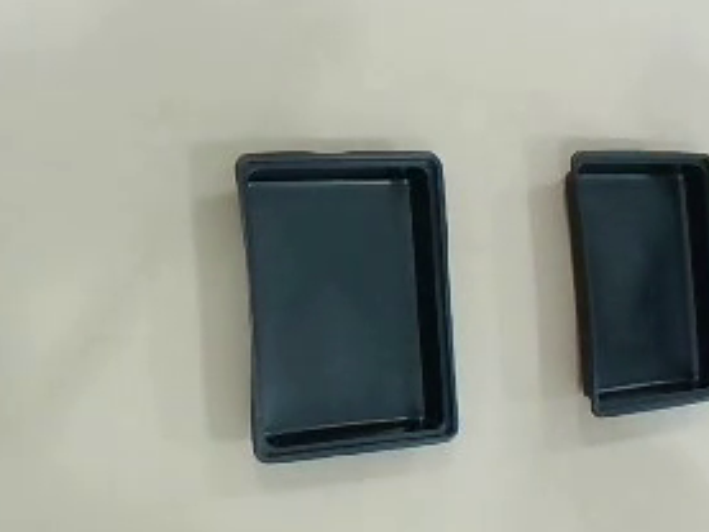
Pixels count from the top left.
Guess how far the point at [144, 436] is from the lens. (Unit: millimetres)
Roughly 556 millimetres.
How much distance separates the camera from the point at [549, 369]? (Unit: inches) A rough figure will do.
That's 26 inches.
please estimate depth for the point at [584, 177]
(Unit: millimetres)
Its depth is about 676 millimetres.
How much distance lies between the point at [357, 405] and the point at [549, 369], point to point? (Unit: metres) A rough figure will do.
Roughly 0.15 metres in a straight line.
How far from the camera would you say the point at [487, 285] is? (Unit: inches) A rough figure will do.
25 inches, roughly.
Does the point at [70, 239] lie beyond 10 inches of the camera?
Yes.
